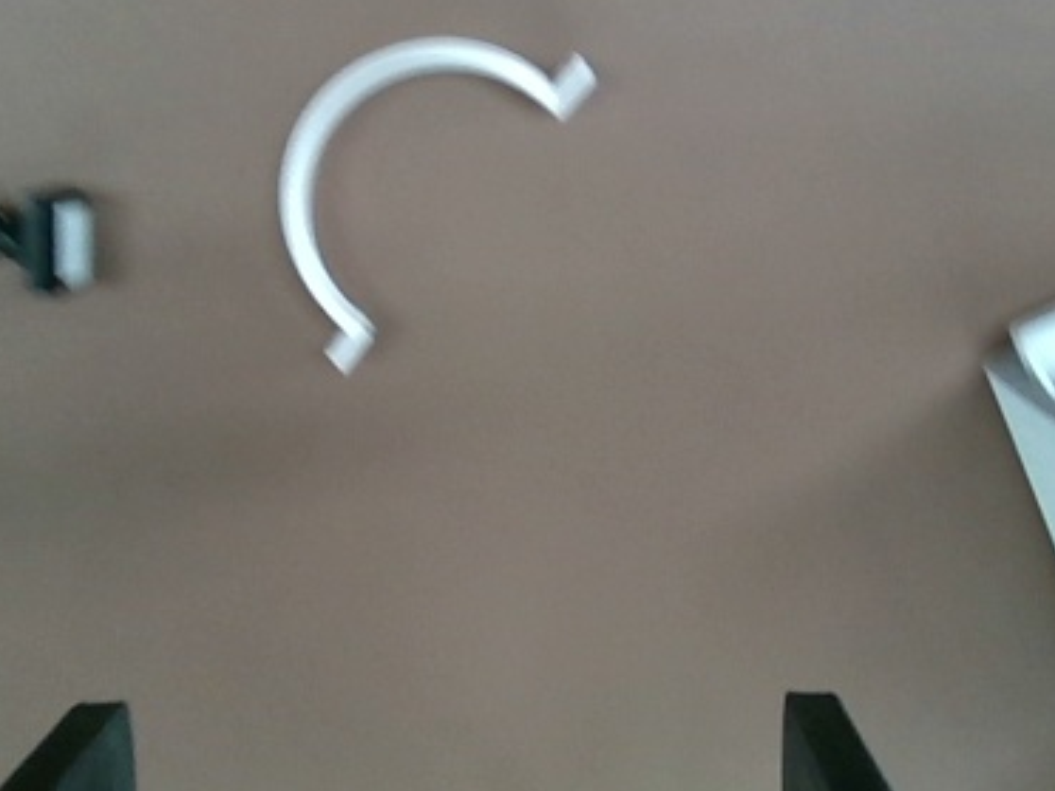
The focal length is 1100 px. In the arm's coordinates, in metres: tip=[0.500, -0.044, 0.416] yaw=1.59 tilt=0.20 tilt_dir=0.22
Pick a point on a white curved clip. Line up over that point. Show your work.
White curved clip: at (401, 63)
Where the gripper would land: (479, 194)
Gap right in the image ~ -0.037 m
Gap up in the image ~ 0.068 m
Image right, in the arm's axes = (cos(yaw), sin(yaw)) = (cos(1.59), sin(1.59)) = (-0.019, 1.000)
Image up, in the arm's axes = (-sin(yaw), cos(yaw)) = (-1.000, -0.019)
Move = gap right * image right + gap up * image up = -0.037 * (-0.019, 1.000) + 0.068 * (-1.000, -0.019) = (-0.067, -0.038) m
New position = tip + move = (0.500, -0.044) + (-0.067, -0.038) = (0.433, -0.082) m
Distance to move = sqrt((-0.067)**2 + (-0.038)**2) = 0.077 m
Lined up to begin with (within 0.02 m)? 0.077 >= 0.02, so no
